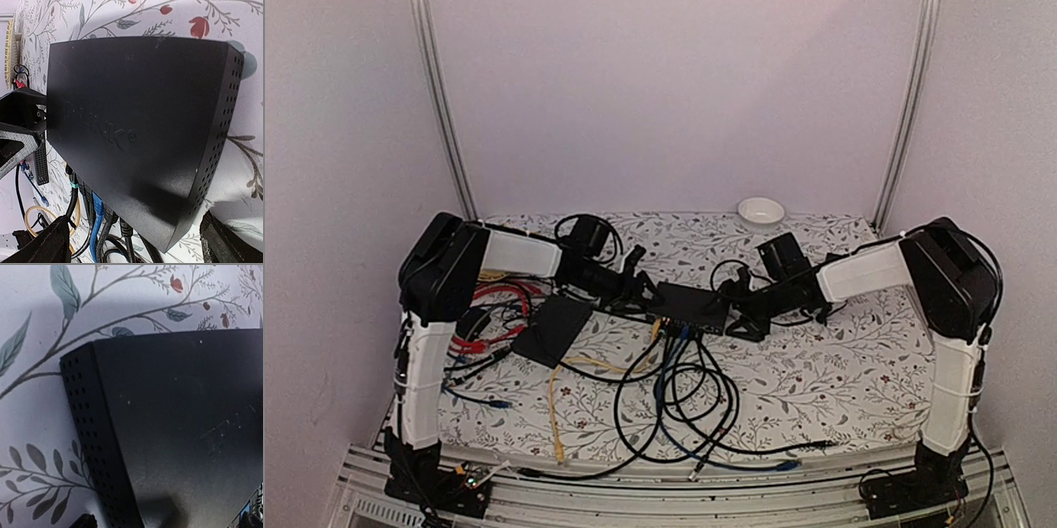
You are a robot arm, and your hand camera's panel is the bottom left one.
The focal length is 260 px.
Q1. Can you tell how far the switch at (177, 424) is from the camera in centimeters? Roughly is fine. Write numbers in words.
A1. ten centimetres

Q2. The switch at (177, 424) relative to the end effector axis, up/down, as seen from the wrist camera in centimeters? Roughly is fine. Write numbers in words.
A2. up: four centimetres

